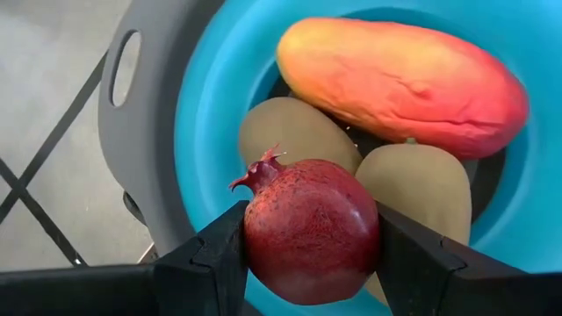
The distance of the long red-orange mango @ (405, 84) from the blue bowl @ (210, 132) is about 8.9cm.
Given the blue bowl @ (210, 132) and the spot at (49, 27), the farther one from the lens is the spot at (49, 27).
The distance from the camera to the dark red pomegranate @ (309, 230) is 8.2cm.
